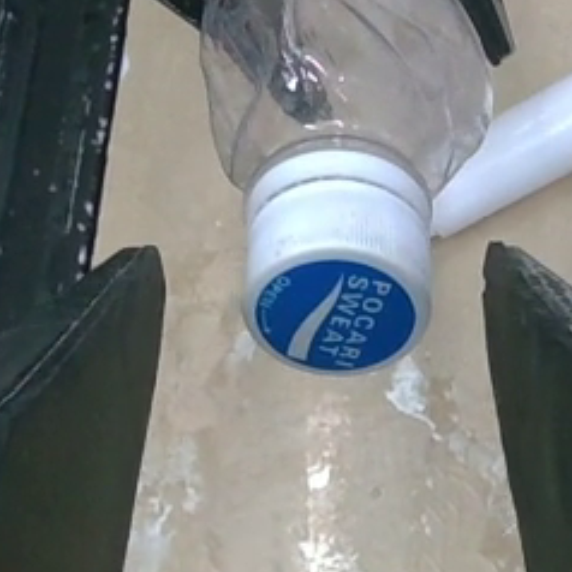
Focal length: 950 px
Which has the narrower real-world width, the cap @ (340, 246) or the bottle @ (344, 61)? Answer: cap
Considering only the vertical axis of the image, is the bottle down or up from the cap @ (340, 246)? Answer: up
